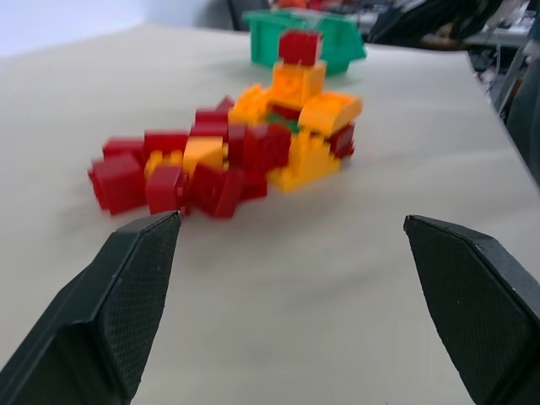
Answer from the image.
How far away does pixel (164, 191) sit from the point where this was shot? Measure in millimeters. approx. 197 mm
Need depth of pixel (504, 146) from the camera. Measure in millimeters. approx. 336 mm
Measure the straight-line distance from pixel (81, 232) to pixel (465, 257). Measure in millimeters. approx. 214 mm
depth of pixel (465, 257)
Measure in millimeters. approx. 73 mm
Which is at less depth: pixel (219, 116) or pixel (535, 355)? pixel (535, 355)
Depth-wise, which is further back, pixel (80, 289) or pixel (81, 232)? pixel (81, 232)
dist pixel (80, 289) to pixel (535, 355)? Measure in millimeters. approx. 82 mm
